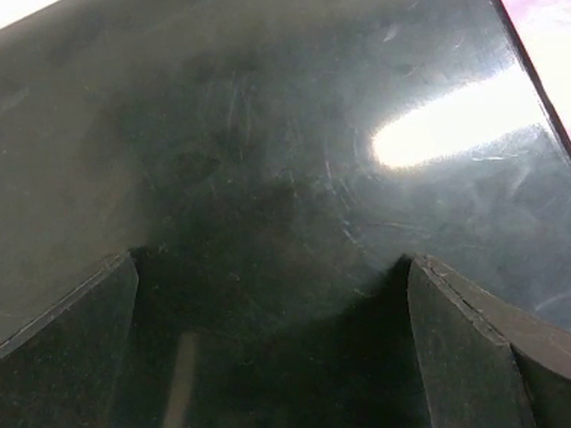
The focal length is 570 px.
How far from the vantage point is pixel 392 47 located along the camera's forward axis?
0.155m

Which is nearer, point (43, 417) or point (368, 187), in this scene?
point (43, 417)

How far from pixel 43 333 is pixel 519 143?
4.95 inches

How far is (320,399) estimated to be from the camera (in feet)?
0.520

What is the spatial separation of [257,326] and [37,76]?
0.304ft

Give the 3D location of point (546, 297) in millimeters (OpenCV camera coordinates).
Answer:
(72, 23, 156)

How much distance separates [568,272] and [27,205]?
0.493ft

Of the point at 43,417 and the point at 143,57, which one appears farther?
the point at 143,57

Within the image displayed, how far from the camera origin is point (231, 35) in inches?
6.14

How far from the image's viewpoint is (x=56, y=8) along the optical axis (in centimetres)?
16.6

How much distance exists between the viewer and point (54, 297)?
0.113 m

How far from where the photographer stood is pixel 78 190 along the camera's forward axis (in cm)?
15.8

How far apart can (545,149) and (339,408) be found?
0.091m

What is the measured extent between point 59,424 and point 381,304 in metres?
0.086

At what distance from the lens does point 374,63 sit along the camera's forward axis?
0.155 meters

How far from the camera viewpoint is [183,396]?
0.159 m

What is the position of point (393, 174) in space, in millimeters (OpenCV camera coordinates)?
(30, -11, 156)

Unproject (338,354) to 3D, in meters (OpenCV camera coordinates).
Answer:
(0.014, 0.038, 0.158)

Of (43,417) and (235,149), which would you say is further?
(235,149)

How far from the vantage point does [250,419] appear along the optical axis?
0.521ft

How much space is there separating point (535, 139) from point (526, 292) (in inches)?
1.66
